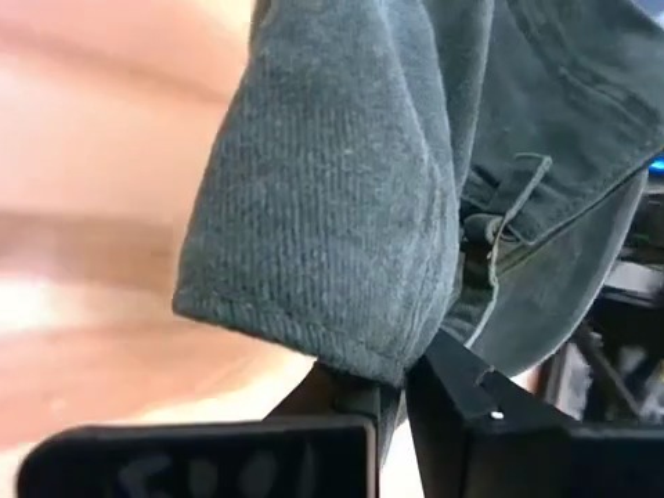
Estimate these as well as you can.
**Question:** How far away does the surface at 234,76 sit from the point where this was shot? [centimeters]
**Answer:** 21.2 centimetres

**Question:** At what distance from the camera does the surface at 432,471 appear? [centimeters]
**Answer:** 7.6 centimetres

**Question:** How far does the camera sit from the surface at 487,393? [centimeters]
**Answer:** 6.5 centimetres

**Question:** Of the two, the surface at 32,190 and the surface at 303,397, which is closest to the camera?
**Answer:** the surface at 303,397

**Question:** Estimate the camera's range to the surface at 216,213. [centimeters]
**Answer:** 8.0 centimetres

